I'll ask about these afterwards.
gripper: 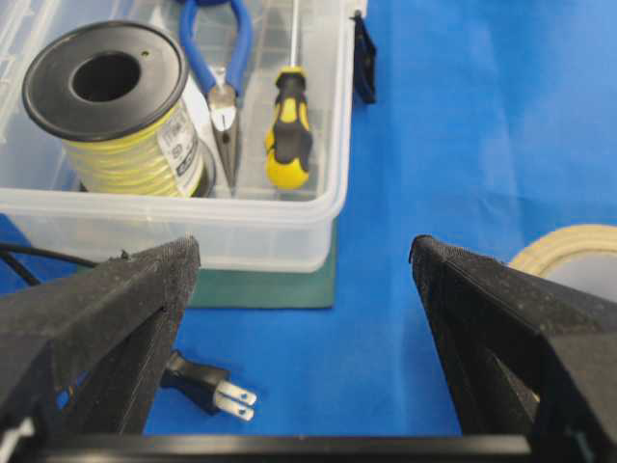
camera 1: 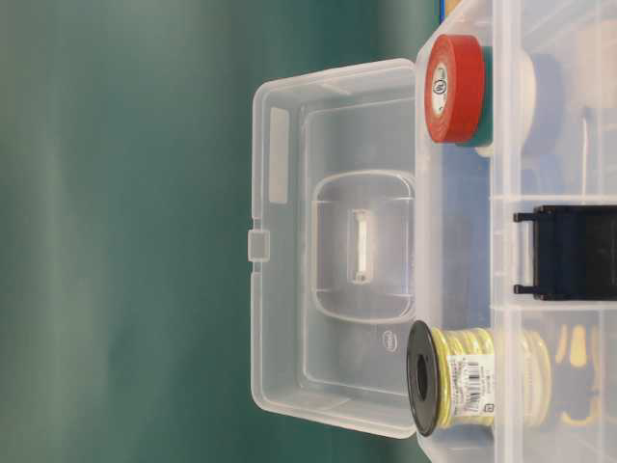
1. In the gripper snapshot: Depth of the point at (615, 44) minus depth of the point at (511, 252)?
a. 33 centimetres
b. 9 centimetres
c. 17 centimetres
b. 9 centimetres
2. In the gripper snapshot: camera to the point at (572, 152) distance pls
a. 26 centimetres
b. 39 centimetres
b. 39 centimetres
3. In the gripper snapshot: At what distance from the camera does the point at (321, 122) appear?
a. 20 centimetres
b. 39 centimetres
b. 39 centimetres
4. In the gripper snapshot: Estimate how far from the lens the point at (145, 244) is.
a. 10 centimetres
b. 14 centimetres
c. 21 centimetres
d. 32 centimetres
d. 32 centimetres
